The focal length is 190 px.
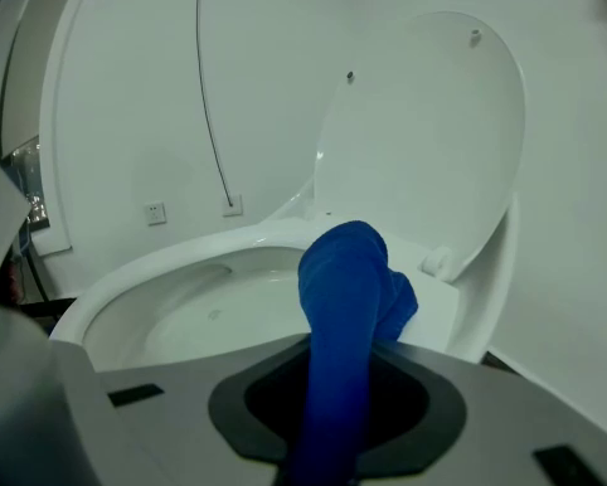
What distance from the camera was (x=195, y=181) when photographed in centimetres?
75.8

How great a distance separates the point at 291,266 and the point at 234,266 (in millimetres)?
107

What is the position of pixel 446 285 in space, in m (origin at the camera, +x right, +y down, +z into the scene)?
(0.125, 0.038, 0.136)

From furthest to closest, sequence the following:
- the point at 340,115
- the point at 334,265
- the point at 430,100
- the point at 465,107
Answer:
the point at 340,115, the point at 430,100, the point at 465,107, the point at 334,265

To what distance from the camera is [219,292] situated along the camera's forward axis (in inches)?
13.54

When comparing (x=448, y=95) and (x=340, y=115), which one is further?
(x=340, y=115)

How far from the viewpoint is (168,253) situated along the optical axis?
11.05 inches

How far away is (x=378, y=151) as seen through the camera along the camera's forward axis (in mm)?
269

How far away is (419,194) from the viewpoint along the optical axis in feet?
0.692

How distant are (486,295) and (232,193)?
2.908 feet

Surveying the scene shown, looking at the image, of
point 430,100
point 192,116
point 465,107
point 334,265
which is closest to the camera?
point 334,265

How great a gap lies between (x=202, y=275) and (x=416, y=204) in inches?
14.70

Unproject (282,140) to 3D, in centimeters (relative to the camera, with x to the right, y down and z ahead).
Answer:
(-10.4, -45.7, 80.0)

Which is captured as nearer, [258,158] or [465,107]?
[465,107]

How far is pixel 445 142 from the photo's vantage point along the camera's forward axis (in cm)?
17.4

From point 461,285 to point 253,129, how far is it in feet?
2.911

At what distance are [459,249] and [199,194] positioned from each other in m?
0.898

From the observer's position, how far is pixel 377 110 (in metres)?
0.264

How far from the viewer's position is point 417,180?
0.213 m

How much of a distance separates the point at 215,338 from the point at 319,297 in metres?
0.267

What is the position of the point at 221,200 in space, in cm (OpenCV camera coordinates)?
(-36.5, -18.2, 81.5)

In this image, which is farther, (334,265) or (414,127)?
(414,127)

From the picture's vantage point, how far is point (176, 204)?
76.2 cm
